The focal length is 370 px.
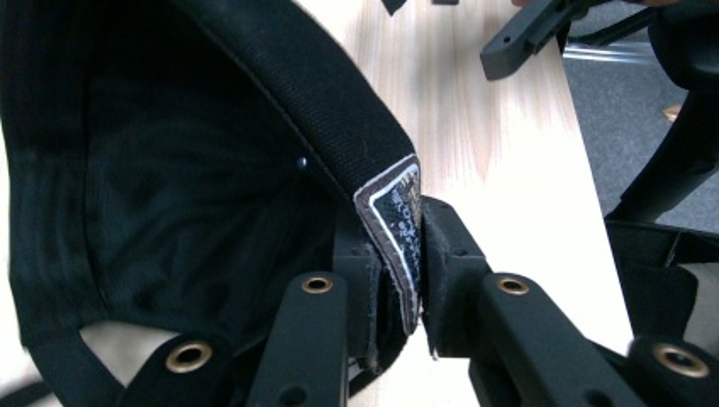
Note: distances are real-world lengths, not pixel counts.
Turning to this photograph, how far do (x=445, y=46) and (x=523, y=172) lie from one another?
0.114 metres

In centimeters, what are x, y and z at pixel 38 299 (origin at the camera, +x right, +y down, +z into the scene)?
(-15.8, 4.7, 18.0)

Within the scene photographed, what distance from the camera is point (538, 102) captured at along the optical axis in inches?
9.81

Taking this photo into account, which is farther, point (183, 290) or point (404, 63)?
point (404, 63)

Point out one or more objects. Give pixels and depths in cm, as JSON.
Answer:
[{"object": "small woven label", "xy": [399, 229], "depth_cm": 8.3}]

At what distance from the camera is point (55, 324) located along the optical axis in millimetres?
177

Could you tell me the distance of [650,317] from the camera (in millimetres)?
298

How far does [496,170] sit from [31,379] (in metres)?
0.260

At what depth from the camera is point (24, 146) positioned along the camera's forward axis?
186 mm

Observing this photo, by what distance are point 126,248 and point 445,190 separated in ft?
0.584

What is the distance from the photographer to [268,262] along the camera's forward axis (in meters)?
0.194

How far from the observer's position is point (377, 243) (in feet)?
0.266

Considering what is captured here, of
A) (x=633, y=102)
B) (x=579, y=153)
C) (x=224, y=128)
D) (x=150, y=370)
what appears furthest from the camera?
(x=633, y=102)

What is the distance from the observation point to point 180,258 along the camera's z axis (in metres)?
0.193

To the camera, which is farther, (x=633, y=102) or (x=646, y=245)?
(x=633, y=102)

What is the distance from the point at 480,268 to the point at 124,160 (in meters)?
0.203

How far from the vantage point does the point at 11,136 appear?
0.599ft

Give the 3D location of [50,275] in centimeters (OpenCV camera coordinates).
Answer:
(-15.6, 3.6, 18.4)
